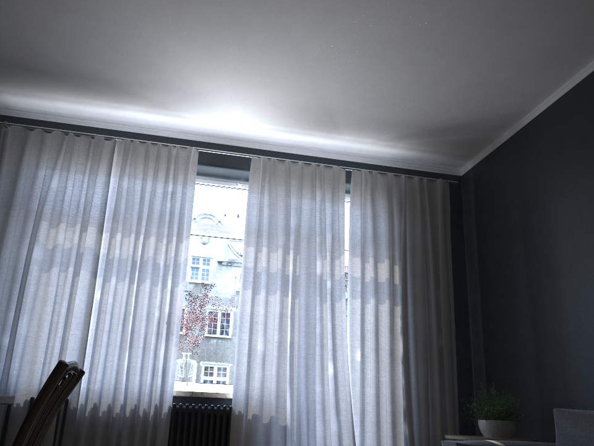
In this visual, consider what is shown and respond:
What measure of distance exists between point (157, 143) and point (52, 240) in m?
1.13

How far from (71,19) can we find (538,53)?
9.82 ft

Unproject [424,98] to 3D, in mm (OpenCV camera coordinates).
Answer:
(962, -933, 4169)

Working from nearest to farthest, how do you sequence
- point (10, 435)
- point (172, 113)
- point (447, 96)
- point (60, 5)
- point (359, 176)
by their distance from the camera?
point (60, 5)
point (10, 435)
point (447, 96)
point (172, 113)
point (359, 176)

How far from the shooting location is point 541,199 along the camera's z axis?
406cm

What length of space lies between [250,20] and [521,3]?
62.6 inches

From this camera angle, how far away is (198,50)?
12.2ft

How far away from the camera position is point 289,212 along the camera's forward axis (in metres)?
4.56

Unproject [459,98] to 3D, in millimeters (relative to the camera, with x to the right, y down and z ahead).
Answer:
(1215, -932, 4144)

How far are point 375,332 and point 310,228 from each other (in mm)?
1000

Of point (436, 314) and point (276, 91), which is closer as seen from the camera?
point (276, 91)

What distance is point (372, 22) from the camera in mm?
3398

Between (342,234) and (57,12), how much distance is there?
2.65 meters

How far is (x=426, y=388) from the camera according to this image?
4332 millimetres

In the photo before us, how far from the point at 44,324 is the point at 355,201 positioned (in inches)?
104

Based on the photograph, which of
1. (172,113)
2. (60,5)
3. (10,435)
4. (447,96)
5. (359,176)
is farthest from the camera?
(359,176)

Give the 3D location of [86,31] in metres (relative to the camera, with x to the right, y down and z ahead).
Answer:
(-1.36, -1.23, 3.57)

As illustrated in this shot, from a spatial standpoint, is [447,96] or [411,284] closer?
[447,96]

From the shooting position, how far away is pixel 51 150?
14.2 ft

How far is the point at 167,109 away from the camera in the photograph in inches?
175

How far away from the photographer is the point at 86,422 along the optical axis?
147 inches

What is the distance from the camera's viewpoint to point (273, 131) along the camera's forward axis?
15.5 feet

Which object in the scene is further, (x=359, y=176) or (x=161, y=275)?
(x=359, y=176)
